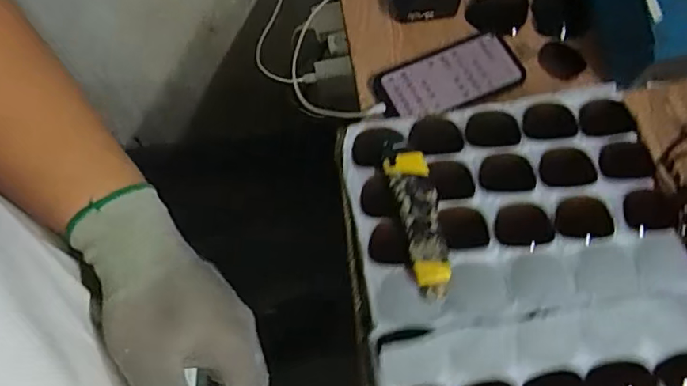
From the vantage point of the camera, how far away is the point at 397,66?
2.076 ft

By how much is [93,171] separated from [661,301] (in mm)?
472

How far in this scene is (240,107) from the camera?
1168 millimetres

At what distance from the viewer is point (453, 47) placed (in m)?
0.635

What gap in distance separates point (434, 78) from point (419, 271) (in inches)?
9.75

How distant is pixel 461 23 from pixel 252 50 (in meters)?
0.524

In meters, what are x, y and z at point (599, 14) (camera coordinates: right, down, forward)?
(0.293, -0.204, 0.625)

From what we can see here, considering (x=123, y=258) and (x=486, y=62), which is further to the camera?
(x=486, y=62)

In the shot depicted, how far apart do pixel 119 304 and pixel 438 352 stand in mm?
257

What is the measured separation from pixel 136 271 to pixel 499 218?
0.341m

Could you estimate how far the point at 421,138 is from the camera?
544 millimetres

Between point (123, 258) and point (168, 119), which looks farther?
point (168, 119)

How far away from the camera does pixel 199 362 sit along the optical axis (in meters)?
0.304

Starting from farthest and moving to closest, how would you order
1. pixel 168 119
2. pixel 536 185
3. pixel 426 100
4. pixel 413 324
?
pixel 168 119
pixel 426 100
pixel 536 185
pixel 413 324

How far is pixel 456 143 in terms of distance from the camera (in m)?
0.545

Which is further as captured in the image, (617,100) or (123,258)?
(617,100)

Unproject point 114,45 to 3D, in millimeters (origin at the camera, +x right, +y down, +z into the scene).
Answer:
(-449, -289, 1053)

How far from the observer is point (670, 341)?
1.529 ft

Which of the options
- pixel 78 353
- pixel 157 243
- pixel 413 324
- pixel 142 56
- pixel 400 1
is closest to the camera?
pixel 78 353

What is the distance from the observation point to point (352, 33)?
0.668 m

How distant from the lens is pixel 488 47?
64.0 cm

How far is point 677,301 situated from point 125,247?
1.523ft

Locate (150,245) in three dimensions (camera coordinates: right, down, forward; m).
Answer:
(-0.113, 0.031, 0.313)
